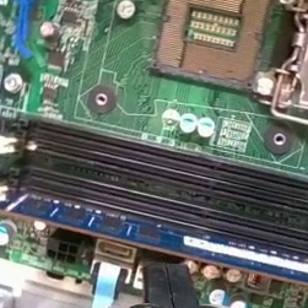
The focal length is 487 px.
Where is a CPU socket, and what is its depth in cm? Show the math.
Position in the image: (210, 25)
Opposite edges: (163, 19), (260, 40)
Size in the image = sqrt((260 - 163)**2 + (40 - 19)**2) = 99 px
Physical size ~ 4.0 cm
Depth = focal length * physical size / size in the image = 487 * 4.0 / 99 = 19.7 cm
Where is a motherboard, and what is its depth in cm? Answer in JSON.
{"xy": [107, 68], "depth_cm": 20.3}
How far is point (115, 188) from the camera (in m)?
0.205
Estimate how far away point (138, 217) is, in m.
0.204
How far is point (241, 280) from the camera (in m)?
0.201
